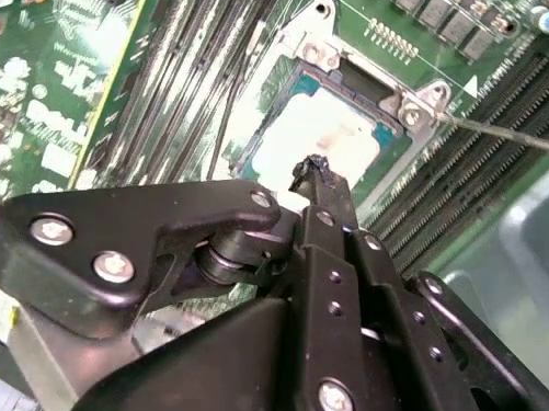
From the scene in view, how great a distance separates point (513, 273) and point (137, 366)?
169 millimetres

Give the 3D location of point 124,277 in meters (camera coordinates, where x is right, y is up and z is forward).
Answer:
(-0.025, -0.012, 0.072)

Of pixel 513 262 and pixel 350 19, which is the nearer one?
pixel 350 19

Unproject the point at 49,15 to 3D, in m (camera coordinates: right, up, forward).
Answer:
(-0.086, 0.073, 0.170)

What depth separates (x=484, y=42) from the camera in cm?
15.8

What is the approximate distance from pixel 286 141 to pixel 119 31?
7.8cm

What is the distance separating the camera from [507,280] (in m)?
0.182

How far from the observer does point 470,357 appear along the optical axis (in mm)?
105

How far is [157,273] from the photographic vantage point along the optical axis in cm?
9.9

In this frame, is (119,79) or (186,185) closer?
(186,185)

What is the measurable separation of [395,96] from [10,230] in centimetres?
14.7

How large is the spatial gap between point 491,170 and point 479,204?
0.018 meters

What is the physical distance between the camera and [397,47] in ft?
0.547

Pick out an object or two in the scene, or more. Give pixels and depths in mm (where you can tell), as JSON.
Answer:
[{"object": "cpu", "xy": [323, 135], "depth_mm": 179}, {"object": "lever", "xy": [507, 137]}]

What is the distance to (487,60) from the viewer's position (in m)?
0.167

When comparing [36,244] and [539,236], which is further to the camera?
[539,236]

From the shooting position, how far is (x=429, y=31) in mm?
163

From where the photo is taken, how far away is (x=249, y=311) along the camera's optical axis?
0.275 feet
